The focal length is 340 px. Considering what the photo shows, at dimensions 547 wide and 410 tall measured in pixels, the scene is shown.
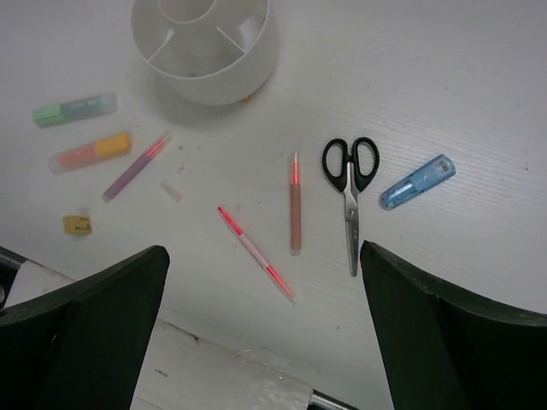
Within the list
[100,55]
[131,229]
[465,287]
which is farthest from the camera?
[100,55]

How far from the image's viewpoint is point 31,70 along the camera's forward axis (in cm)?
47.2

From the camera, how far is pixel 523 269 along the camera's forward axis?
1.156 ft

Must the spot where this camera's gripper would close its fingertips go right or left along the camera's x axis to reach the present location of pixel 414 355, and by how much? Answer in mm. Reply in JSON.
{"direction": "right", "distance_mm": 44}

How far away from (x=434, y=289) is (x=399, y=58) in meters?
0.379

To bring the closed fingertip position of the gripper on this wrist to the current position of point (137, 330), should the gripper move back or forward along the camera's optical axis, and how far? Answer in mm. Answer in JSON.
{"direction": "back", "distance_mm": 33}

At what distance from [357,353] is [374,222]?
0.477 ft

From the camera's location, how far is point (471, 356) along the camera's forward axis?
0.065 meters

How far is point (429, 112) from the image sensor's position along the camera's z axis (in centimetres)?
38.3

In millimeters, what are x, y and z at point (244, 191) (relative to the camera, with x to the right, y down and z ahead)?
(-37, -19, 407)

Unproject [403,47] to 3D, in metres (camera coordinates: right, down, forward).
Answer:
(0.152, -0.189, 0.396)

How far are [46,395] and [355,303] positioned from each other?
339mm

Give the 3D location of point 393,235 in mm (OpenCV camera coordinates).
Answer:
(132, 31, 376)

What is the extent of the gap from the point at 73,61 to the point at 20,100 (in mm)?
96

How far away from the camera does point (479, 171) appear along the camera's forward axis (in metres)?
0.369

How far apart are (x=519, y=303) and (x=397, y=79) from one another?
0.916 feet

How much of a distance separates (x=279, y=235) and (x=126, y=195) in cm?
20.4

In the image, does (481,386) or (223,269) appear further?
(223,269)

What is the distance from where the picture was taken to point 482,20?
385 mm

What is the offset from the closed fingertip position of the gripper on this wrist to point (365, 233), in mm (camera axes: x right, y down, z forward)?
(107, 10, 231)

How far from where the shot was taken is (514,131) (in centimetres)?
36.7

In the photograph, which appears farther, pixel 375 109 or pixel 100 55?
pixel 100 55

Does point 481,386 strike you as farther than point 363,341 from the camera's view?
No

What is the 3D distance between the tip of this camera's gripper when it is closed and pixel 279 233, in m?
0.247

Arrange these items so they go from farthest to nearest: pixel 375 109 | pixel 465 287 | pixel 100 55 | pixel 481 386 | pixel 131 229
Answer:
pixel 100 55 → pixel 131 229 → pixel 375 109 → pixel 465 287 → pixel 481 386

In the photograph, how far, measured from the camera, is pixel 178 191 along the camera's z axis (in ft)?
1.376

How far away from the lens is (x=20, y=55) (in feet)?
1.566
